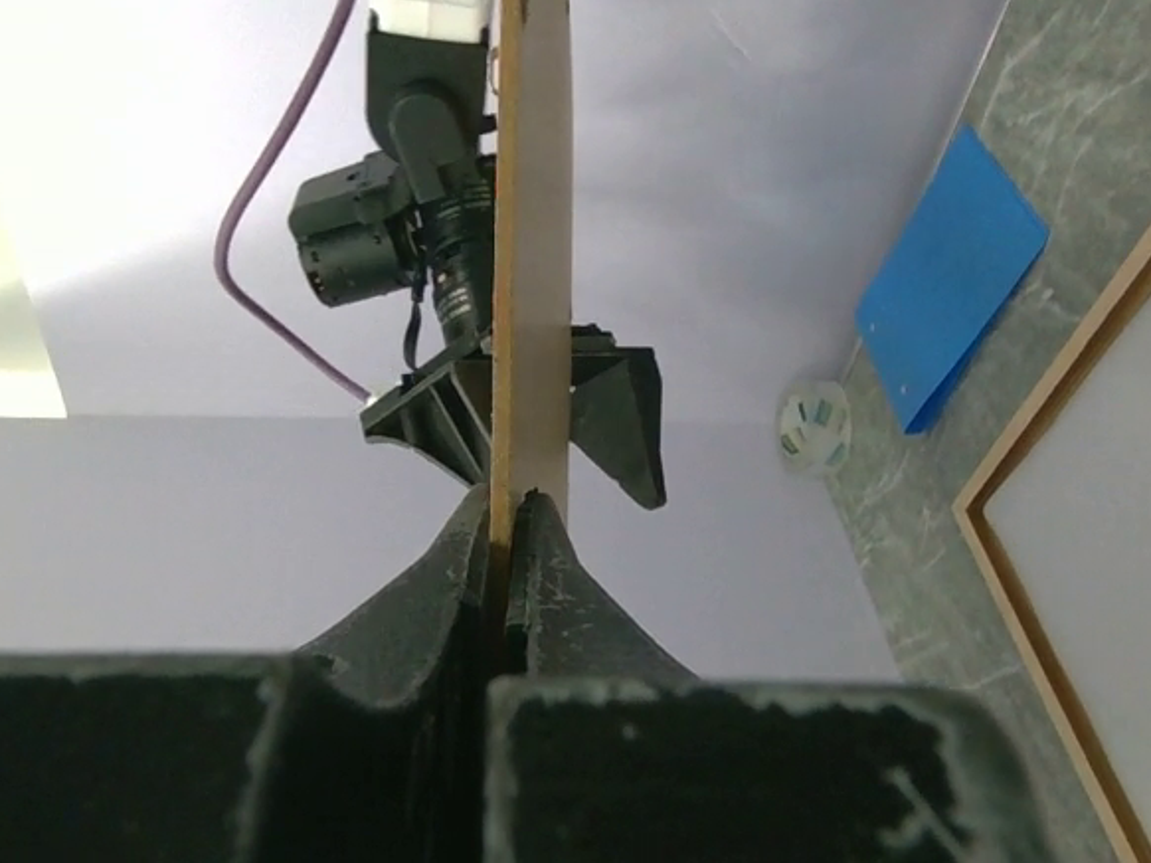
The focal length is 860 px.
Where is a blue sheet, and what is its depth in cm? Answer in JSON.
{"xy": [975, 234], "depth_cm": 71.0}
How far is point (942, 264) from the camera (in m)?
0.76
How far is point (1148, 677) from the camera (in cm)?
52.8
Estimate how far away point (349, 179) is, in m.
0.47
